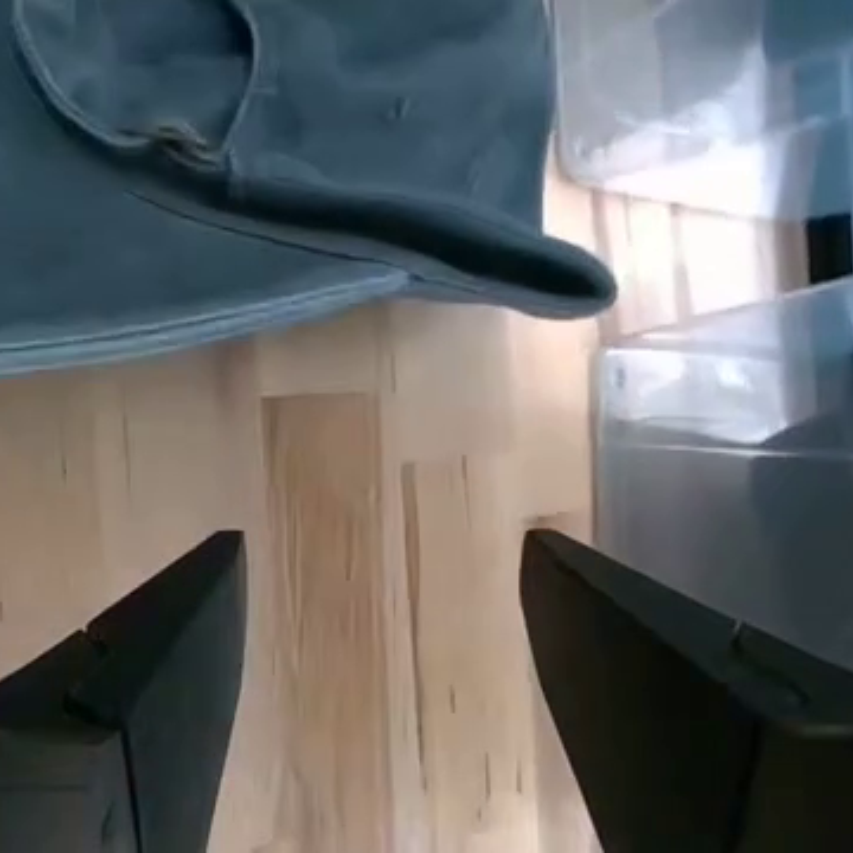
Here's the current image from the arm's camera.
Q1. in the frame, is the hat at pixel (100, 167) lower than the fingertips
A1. No.

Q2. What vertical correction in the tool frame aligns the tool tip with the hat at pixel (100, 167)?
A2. Up 5.1 centimeters.

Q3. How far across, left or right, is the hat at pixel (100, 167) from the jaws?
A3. Left 5.8 centimeters.

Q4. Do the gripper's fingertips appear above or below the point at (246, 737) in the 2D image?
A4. Above.

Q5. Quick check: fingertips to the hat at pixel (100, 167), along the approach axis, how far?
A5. 7.5 centimeters.

